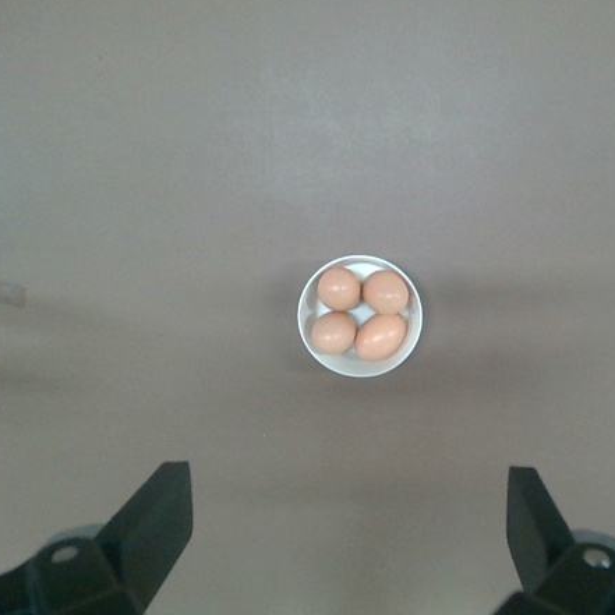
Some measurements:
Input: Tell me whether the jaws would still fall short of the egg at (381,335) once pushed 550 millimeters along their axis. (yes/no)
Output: no
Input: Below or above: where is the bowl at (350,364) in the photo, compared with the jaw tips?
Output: above
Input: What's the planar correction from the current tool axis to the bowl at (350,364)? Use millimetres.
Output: 24 millimeters to the left and 63 millimeters down
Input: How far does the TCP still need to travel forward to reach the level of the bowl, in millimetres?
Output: 361 millimeters
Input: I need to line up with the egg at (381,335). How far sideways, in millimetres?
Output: 6 millimeters to the right
